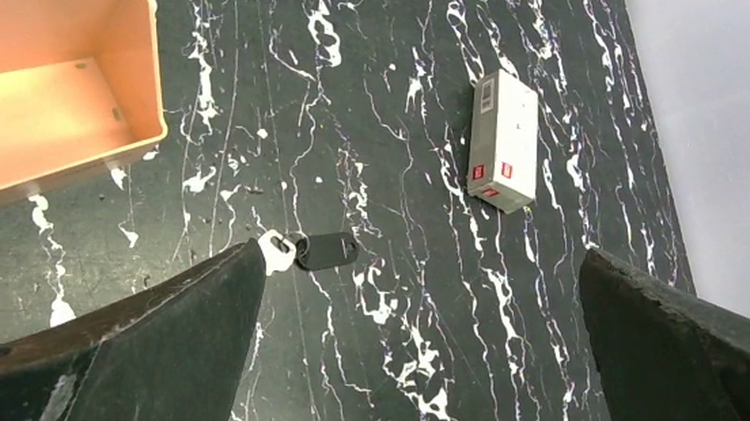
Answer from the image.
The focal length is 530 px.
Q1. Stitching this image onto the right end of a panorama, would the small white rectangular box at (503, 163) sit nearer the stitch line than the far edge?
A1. no

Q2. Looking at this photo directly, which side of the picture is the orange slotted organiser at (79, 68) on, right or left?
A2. left

